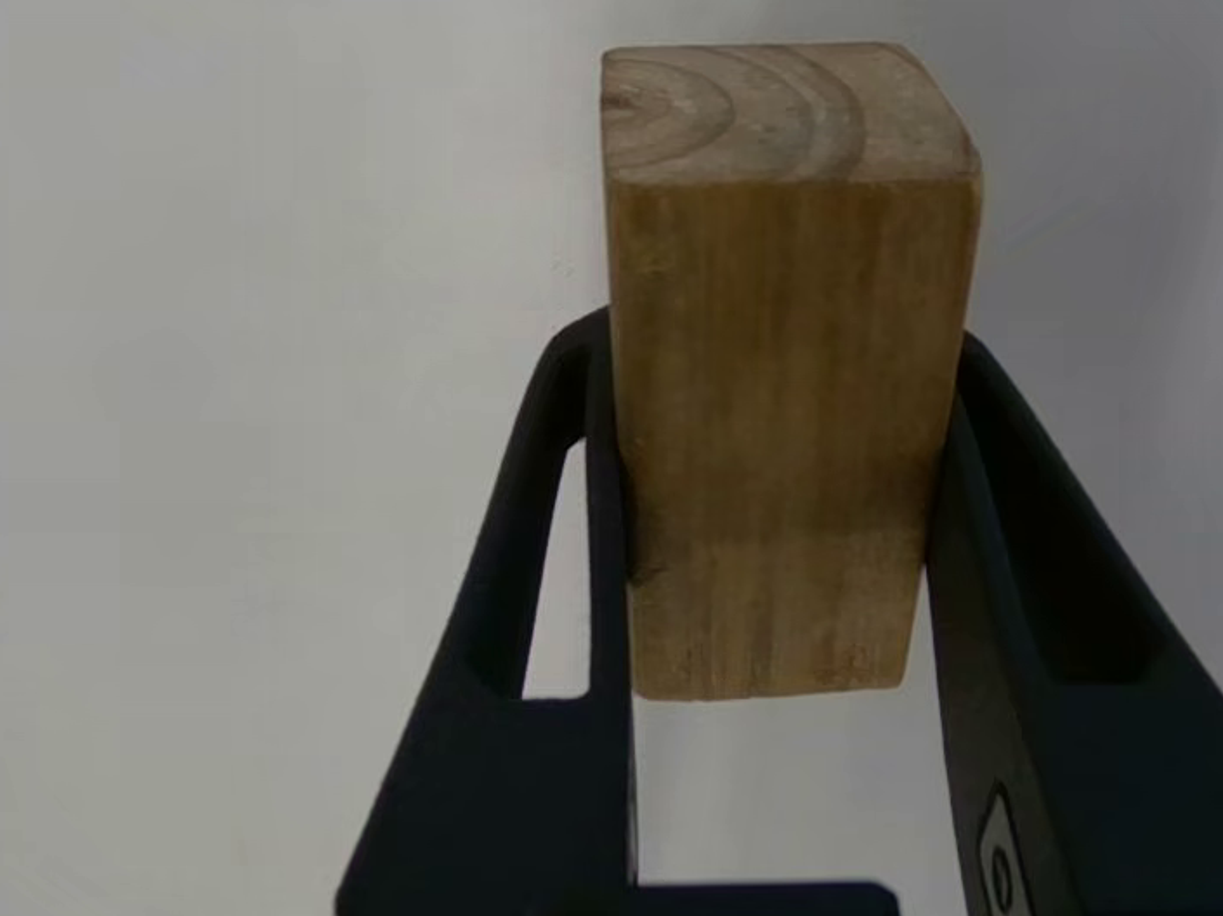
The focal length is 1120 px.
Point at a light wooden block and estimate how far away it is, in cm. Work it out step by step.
Pixel: (793, 183)
Edges: (614, 376), (957, 359)
Size in pixels = sqrt((957 - 614)^2 + (376 - 359)^2) = 343 px
True size: about 2.9 cm
Distance = focal length * true size / size in pixels = 1120 * 2.9 / 343 = 9.5 cm
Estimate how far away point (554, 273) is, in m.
0.167
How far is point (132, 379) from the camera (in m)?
0.182
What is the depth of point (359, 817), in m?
0.220
